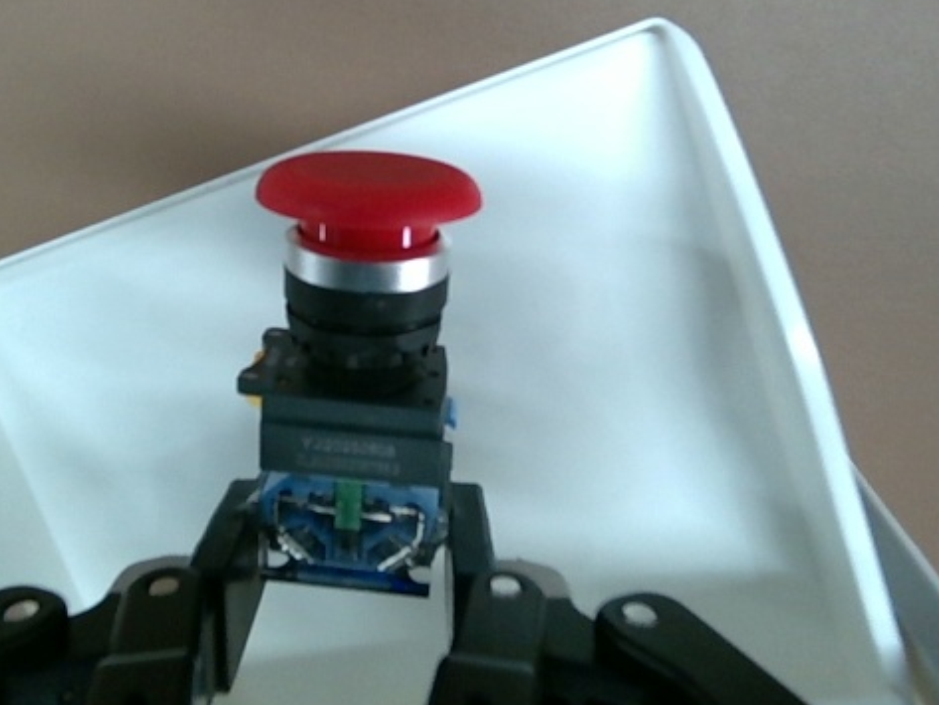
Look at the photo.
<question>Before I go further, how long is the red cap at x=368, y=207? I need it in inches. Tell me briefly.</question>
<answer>The overall length of the red cap at x=368, y=207 works out to 1.5 in.</answer>
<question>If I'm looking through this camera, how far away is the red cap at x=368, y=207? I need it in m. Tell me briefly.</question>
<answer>The range from the camera to the red cap at x=368, y=207 is 0.125 m.</answer>
